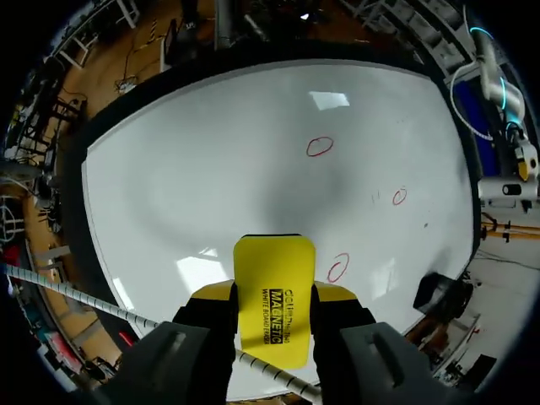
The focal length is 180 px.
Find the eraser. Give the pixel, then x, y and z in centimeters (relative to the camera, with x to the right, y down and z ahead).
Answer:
(272, 270), at (-0.1, 3.6, 9.5)

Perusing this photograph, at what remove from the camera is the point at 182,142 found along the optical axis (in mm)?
194

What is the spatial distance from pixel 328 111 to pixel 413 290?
0.361 metres

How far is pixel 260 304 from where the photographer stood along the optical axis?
92 mm

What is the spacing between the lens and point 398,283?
0.236 m

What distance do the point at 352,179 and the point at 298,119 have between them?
10.7cm

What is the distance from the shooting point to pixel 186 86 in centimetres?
19.2

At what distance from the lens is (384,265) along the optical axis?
0.230 meters

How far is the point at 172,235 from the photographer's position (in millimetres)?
194

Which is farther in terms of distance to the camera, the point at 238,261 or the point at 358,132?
the point at 358,132

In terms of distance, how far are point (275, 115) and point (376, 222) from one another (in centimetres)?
20.4

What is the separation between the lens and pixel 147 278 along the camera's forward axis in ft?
0.617

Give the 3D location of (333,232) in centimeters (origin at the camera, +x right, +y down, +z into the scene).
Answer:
(7.6, 3.3, 21.8)

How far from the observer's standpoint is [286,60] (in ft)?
0.687

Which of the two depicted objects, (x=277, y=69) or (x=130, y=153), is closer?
(x=130, y=153)

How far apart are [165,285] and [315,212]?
22.4 cm

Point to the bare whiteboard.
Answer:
(212,169)

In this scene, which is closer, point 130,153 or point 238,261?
point 238,261

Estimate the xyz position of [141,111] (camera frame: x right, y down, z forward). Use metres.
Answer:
(-0.201, -0.143, 0.184)
